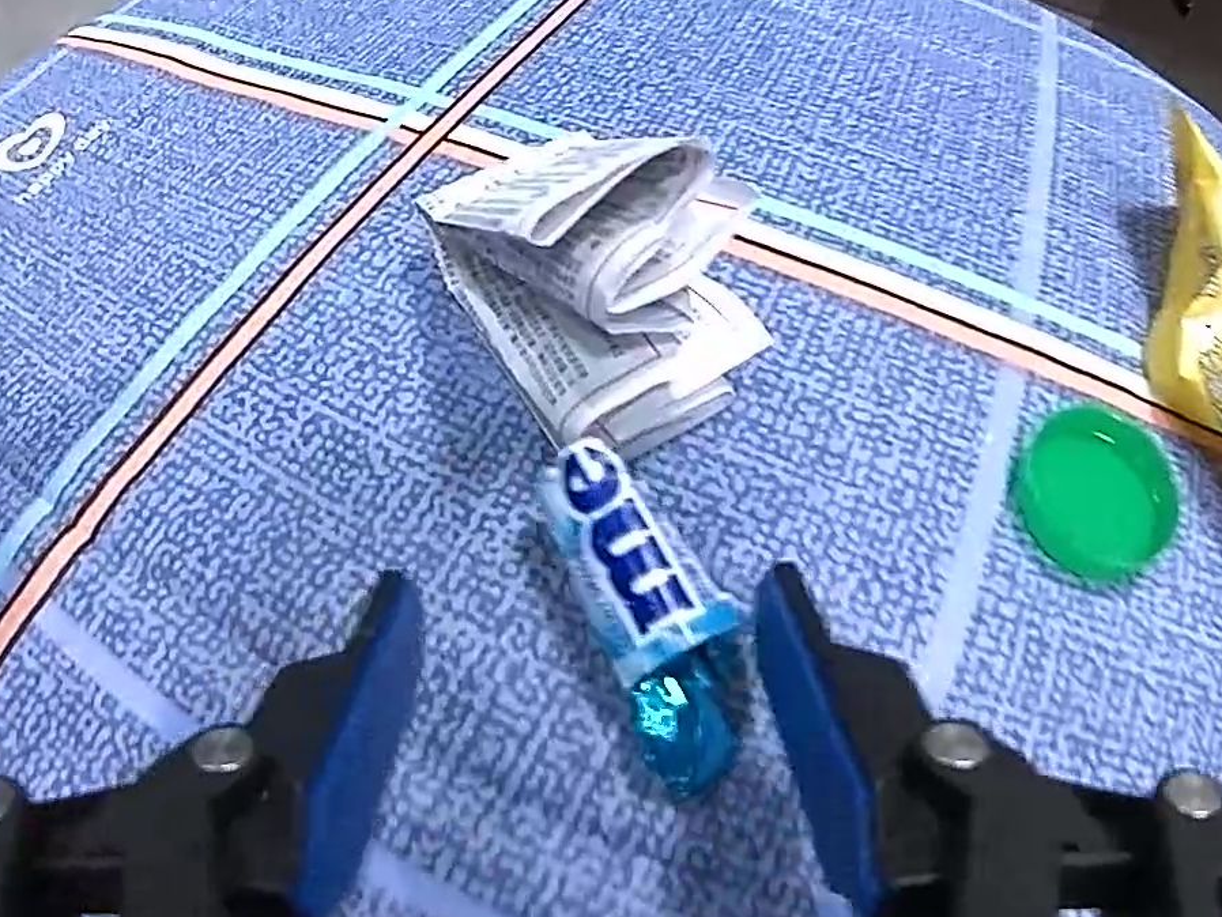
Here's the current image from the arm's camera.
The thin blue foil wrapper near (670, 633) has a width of 2.0 cm.
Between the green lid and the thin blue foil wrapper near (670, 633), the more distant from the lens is the green lid.
